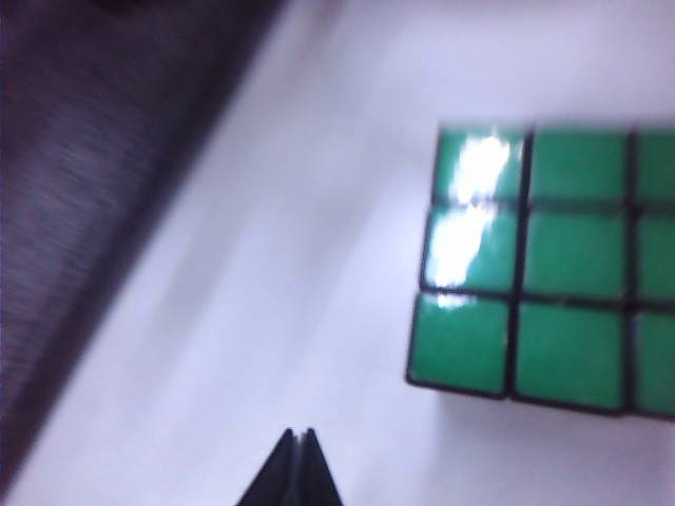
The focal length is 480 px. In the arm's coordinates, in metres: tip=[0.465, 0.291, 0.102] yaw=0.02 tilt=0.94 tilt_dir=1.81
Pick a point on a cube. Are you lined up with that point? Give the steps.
Cube: pixel (571, 352)
Going straight down, the gripper lands at: (370, 436)
Gap right in the picture ≈ 0.052 m
Gap up in the picture ≈ 0.017 m
Picture right, in the arm's axes = (cos(yaw), sin(yaw)) = (cos(0.02), sin(0.02)) = (1.000, 0.020)
Picture up, in the arm's axes = (-sin(yaw), cos(yaw)) = (-0.020, 1.000)
Move = gap right · picture right + gap up · picture up = 0.052 · (1.000, 0.020) + 0.017 · (-0.020, 1.000) = (0.052, 0.018) m
New position = tip + move = (0.465, 0.291) + (0.052, 0.018) = (0.517, 0.309) m
Distance to move = √(0.052² + 0.018²) = 0.055 m
Lined up (within 0.02 m)? 0.055 ≥ 0.02, so no
